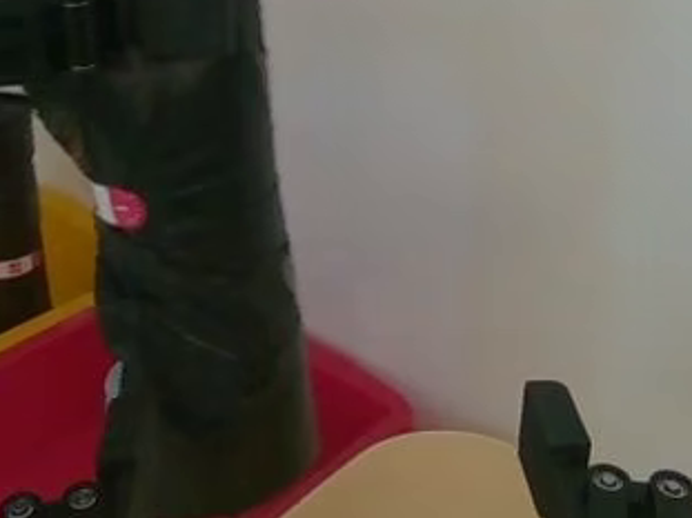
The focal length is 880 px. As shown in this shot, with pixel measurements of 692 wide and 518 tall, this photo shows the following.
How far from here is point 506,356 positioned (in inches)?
15.15

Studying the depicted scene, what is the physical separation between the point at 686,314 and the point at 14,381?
1.000 feet

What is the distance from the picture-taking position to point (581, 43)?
305 mm

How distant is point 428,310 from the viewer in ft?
1.32

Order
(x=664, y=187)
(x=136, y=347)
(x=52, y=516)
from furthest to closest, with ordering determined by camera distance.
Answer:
1. (x=664, y=187)
2. (x=136, y=347)
3. (x=52, y=516)

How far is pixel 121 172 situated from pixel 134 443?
0.06 m

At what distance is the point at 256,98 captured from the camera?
0.610 feet

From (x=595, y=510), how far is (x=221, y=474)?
0.10 metres

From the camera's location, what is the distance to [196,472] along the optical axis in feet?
0.71

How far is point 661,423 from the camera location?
0.35 metres

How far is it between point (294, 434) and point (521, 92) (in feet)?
0.55

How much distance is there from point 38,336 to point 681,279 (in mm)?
300

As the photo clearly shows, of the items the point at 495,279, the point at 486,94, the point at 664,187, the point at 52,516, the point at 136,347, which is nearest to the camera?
the point at 52,516

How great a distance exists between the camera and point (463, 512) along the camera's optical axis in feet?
1.28

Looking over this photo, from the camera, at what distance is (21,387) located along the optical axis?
0.43 m

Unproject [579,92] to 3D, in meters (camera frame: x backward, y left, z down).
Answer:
(-0.314, -0.083, -0.059)

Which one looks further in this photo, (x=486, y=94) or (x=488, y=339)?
(x=488, y=339)

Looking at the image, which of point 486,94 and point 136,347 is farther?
point 486,94

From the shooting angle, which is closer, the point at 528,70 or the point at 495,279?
the point at 528,70

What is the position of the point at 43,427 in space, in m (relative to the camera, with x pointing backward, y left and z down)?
(-0.450, 0.157, 0.088)

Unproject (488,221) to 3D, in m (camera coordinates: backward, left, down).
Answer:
(-0.362, -0.058, -0.016)

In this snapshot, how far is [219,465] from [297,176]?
0.744ft

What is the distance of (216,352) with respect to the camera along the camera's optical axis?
0.671 feet
